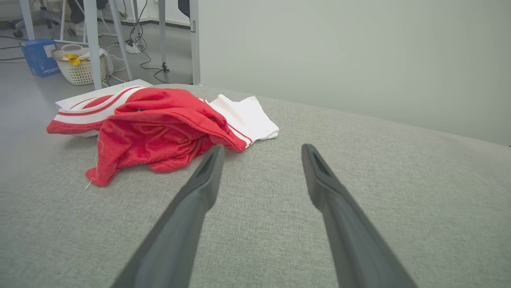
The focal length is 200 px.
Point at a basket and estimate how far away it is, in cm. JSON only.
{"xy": [77, 73], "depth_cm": 94.1}
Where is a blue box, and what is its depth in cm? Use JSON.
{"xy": [46, 67], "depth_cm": 99.6}
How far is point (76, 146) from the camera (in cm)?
24.3
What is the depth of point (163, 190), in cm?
20.3
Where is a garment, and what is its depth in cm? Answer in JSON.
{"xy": [160, 125], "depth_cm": 20.6}
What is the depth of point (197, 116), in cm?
21.0
